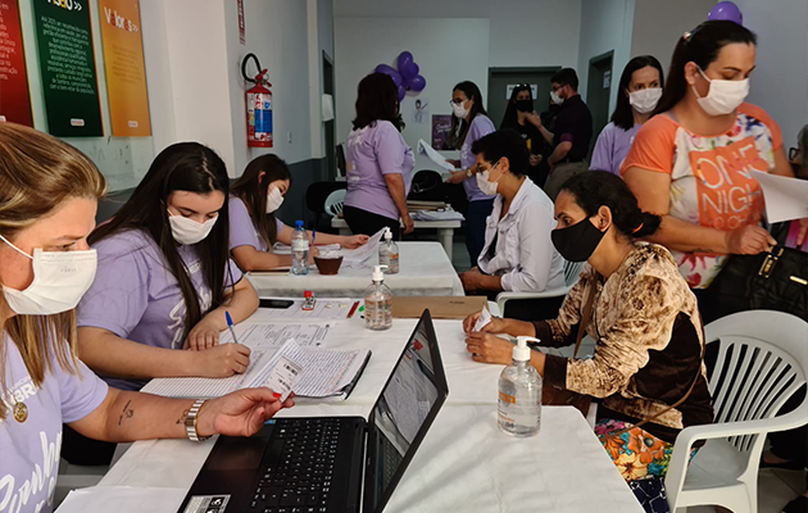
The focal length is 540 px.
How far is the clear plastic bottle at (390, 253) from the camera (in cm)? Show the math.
Opposite edges: (388, 227), (388, 274)
True size ~ 20.2 cm
Apparent size = 274 - 227 = 47 px
Depth = focal length * true size / apparent size = 540 * 20.2 / 47 = 232.1 cm
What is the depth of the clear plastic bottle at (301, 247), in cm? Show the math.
Opposite edges: (300, 220), (300, 275)
True size ~ 23.6 cm
Apparent size = 275 - 220 = 55 px
Depth = focal length * true size / apparent size = 540 * 23.6 / 55 = 231.7 cm
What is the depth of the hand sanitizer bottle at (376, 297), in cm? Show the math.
Opposite edges: (377, 265), (377, 330)
True size ~ 19.7 cm
Apparent size = 330 - 265 = 65 px
Depth = focal length * true size / apparent size = 540 * 19.7 / 65 = 163.7 cm
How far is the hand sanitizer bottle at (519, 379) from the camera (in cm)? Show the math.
Opposite edges: (521, 335), (518, 436)
True size ~ 19.3 cm
Apparent size = sqrt((521 - 518)**2 + (436 - 335)**2) = 101 px
Depth = focal length * true size / apparent size = 540 * 19.3 / 101 = 103.2 cm
